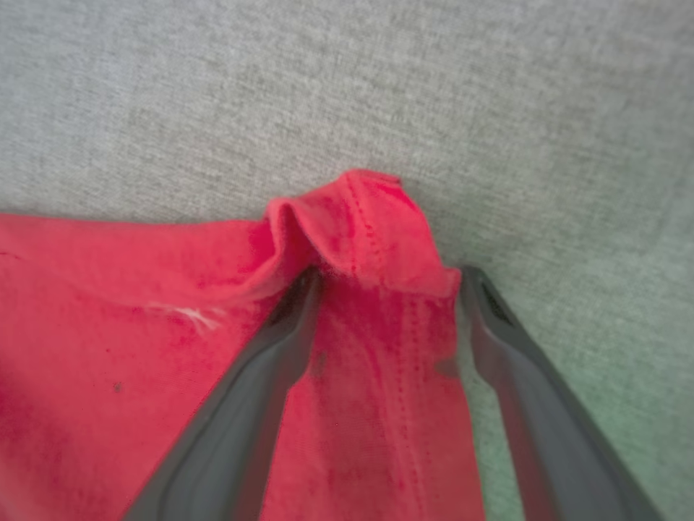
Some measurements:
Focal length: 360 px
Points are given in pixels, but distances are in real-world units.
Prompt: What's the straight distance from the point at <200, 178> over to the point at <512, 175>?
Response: about 10.0 cm

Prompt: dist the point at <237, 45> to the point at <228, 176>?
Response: about 4.0 cm

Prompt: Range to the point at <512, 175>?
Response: about 9.6 cm

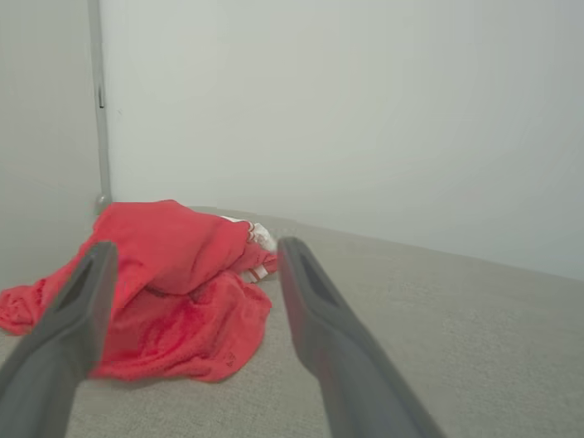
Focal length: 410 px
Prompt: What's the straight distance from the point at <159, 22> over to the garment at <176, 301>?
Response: about 61.5 cm

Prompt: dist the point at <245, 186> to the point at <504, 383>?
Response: about 55.9 cm

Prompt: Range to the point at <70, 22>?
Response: about 66.3 cm

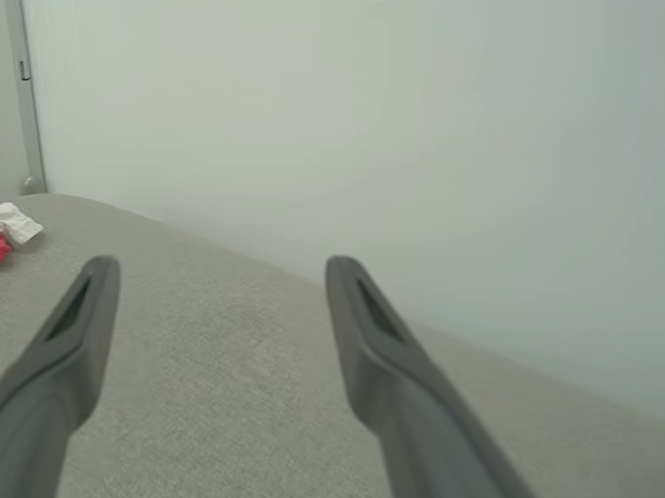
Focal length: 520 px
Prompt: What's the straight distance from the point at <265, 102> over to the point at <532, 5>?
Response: about 31.0 cm

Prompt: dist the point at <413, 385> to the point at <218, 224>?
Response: about 72.4 cm

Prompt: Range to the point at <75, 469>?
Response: about 27.0 cm

